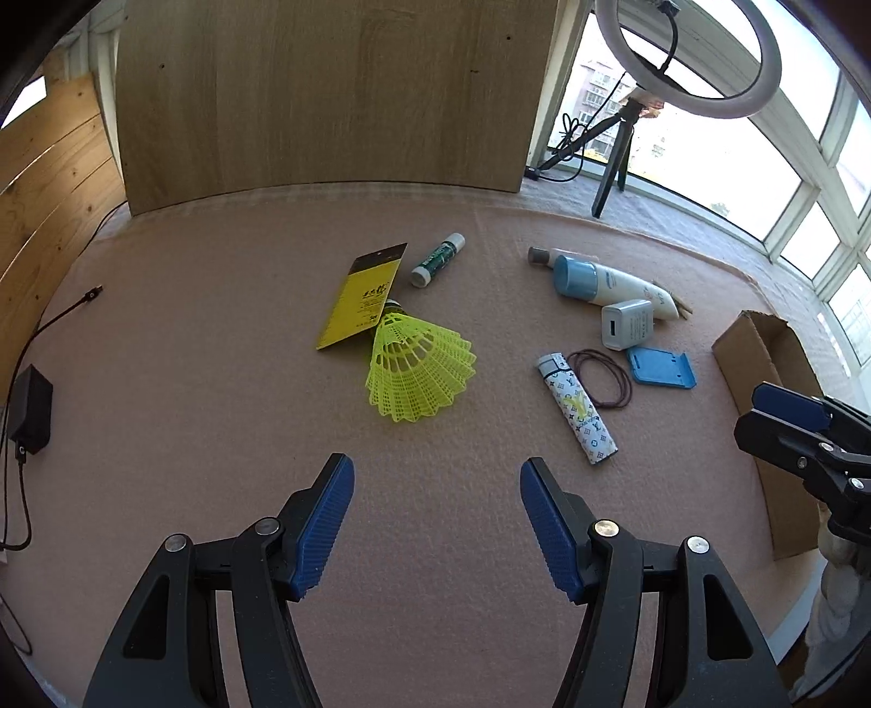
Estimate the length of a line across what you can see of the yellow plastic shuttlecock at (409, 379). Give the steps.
Physical size ≈ 5.8 cm
Opposite edges: (392, 416), (436, 325)
Apparent size = sqrt((436 - 392)^2 + (416 - 325)^2) = 101 px
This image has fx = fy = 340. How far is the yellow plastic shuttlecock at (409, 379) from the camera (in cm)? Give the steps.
Distance = focal length * physical size / apparent size = 340 * 5.8 / 101 = 19.5 cm
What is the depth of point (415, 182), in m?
0.362
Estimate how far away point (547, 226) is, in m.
0.344
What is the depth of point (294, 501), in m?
0.086
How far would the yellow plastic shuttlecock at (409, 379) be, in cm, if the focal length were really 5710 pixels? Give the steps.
Distance = focal length * physical size / apparent size = 5710 * 5.8 / 101 = 327.9 cm
